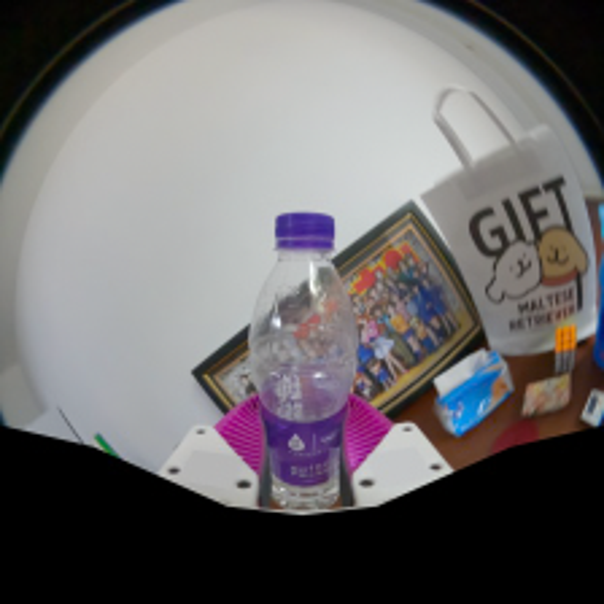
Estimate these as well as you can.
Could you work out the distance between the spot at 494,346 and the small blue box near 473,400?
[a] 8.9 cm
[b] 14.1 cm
[b]

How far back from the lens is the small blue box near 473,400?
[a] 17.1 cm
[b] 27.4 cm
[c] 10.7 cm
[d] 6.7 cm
[b]

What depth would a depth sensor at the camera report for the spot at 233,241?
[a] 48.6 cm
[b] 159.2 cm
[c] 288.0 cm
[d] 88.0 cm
[a]

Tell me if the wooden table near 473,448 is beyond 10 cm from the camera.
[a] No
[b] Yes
[b]

